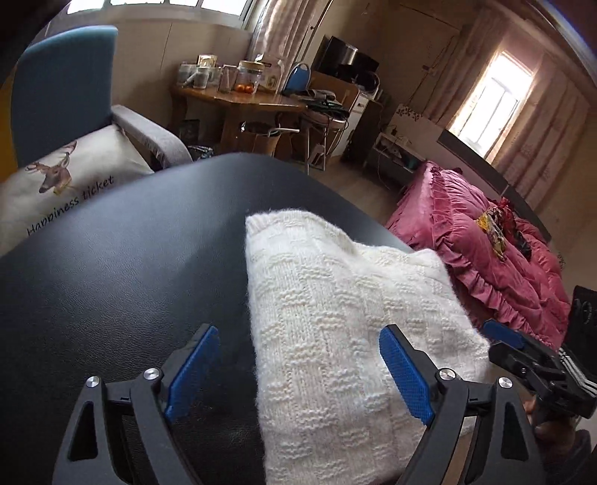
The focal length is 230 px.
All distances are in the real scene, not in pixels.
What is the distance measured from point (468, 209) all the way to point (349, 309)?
3.253 feet

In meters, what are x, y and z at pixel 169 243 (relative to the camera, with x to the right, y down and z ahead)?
(-0.148, -0.019, 0.234)

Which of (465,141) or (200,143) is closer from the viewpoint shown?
(200,143)

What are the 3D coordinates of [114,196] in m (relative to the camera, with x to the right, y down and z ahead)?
(-0.266, -0.093, 0.244)

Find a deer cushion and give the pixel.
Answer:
(63,179)

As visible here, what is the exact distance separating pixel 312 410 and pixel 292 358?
34 mm

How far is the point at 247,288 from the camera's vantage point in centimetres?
23.5

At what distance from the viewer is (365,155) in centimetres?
211.8

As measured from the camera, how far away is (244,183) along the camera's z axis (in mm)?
360

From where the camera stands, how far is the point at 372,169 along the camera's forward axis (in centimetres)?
212.9

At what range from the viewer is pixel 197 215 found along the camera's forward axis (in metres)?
0.278

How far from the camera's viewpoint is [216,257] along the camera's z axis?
0.806ft

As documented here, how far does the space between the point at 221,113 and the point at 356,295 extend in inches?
51.62

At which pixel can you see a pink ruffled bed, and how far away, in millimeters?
[474,252], 609 millimeters

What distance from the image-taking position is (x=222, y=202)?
0.310 m

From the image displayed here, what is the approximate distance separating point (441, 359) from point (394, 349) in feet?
0.349

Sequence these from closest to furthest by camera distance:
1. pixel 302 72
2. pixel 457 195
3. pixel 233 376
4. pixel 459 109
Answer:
pixel 233 376, pixel 457 195, pixel 302 72, pixel 459 109

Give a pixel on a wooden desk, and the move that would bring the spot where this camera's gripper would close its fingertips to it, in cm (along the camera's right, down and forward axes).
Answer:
[238,100], offset (-22.2, -63.5, 55.8)

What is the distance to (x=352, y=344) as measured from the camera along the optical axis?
140 millimetres

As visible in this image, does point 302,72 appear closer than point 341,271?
No

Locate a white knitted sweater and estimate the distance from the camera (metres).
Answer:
(335,317), 0.150 metres

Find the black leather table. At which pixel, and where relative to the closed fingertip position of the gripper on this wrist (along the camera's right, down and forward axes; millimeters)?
(111, 280), offset (-191, -14, 47)
